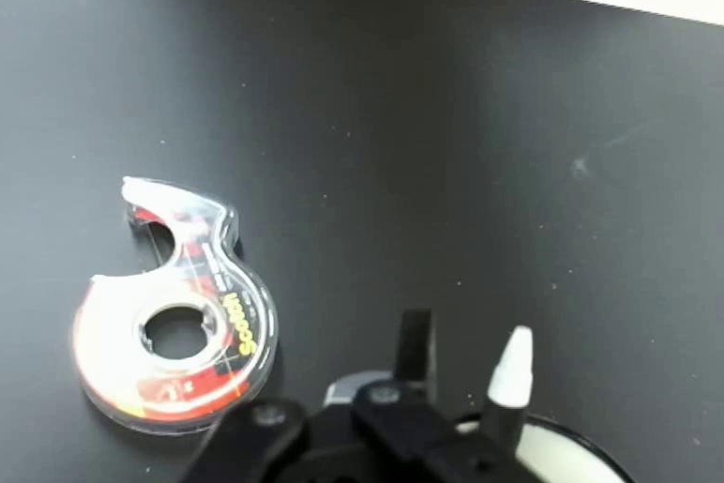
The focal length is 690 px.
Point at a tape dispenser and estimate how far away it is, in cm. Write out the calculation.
Position in the image: (113, 339)
Edges: (141, 432), (223, 205)
Span in pixels = √((223 - 141)² + (432 - 205)²) = 241 px
Real span ≈ 8.5 cm
Depth = focal length × real span / span in pixels = 690 × 8.5 / 241 = 24.3 cm
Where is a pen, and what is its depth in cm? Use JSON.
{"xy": [513, 375], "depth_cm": 16.7}
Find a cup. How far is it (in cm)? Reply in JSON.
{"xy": [565, 460], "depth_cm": 18.2}
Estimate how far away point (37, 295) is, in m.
0.240
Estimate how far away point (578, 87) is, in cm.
37.4
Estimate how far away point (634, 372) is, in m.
0.306
